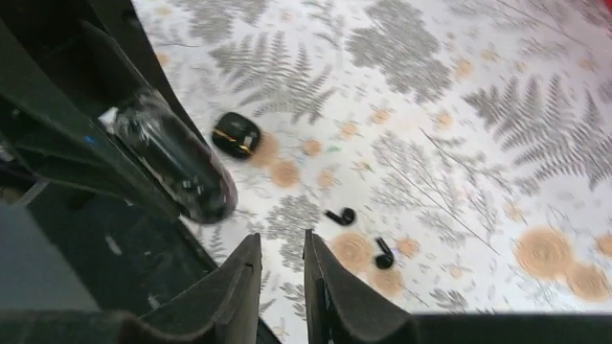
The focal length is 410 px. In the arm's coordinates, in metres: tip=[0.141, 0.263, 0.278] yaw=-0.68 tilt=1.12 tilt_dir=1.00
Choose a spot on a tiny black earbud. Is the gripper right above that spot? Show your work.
Tiny black earbud: at (346, 218)
Going straight down, the gripper lands at: (345, 272)
Gap right in the picture ≈ 0.003 m
Gap up in the picture ≈ 0.052 m
Picture right, in the arm's axes = (cos(yaw), sin(yaw)) = (cos(-0.68), sin(-0.68)) = (0.778, -0.629)
Picture up, in the arm's axes = (-sin(yaw), cos(yaw)) = (0.629, 0.778)
Move = gap right * picture right + gap up * picture up = 0.003 * (0.778, -0.629) + 0.052 * (0.629, 0.778) = (0.035, 0.039) m
Target = tip + move = (0.141, 0.263) + (0.035, 0.039) = (0.176, 0.302) m
Length of the move = sqrt(0.035^2 + 0.039^2) = 0.052 m
Lined up (within 0.02 m)? 0.052 >= 0.02, so no
